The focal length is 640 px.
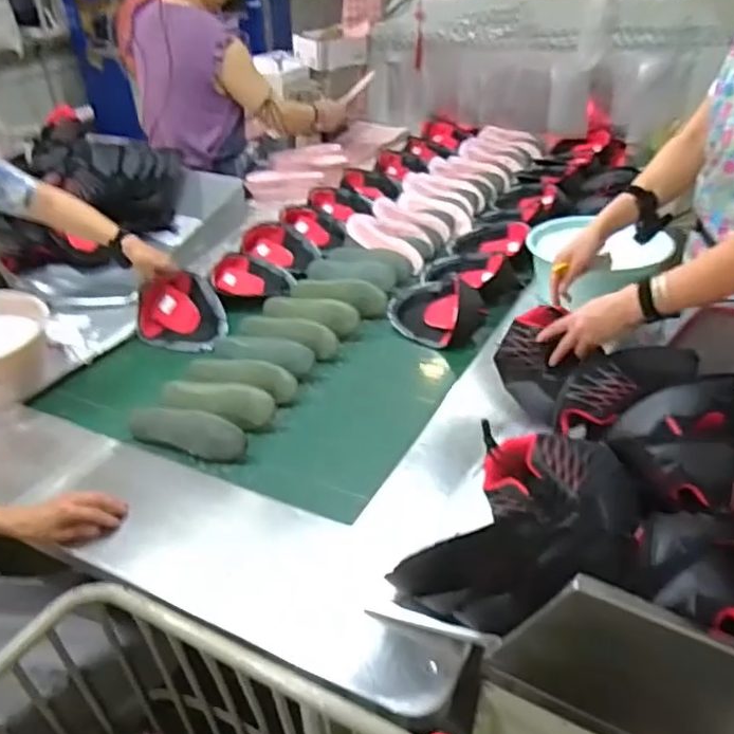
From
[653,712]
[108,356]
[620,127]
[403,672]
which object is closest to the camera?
[403,672]

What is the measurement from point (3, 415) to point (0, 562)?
0.351m

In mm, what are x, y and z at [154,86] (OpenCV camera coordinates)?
(-674, -851, 2178)

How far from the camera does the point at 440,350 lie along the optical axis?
4.871 feet

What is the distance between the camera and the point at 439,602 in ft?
2.527

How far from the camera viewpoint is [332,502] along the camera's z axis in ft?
3.746

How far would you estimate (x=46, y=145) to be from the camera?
2042mm

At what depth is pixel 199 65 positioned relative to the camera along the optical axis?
2030 mm

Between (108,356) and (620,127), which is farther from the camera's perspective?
(620,127)

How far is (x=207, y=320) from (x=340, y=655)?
0.954m

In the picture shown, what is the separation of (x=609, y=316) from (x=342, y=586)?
2.038 ft

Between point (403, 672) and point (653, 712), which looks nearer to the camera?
point (403, 672)

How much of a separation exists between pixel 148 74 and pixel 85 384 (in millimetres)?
1218

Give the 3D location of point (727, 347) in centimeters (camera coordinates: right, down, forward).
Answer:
(60.5, -2.0, 113.8)

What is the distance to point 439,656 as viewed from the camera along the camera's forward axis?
30.76 inches

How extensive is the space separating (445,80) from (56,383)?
1.998m

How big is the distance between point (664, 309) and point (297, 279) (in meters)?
0.960

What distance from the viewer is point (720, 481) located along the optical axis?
770 mm

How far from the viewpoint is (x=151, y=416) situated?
3.595 feet

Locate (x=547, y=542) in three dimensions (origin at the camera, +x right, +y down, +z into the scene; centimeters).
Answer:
(20.7, 20.7, 72.9)

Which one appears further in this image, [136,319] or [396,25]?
[396,25]

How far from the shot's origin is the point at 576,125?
2579 millimetres

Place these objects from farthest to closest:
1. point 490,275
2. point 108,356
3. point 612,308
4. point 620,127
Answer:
1. point 620,127
2. point 490,275
3. point 108,356
4. point 612,308
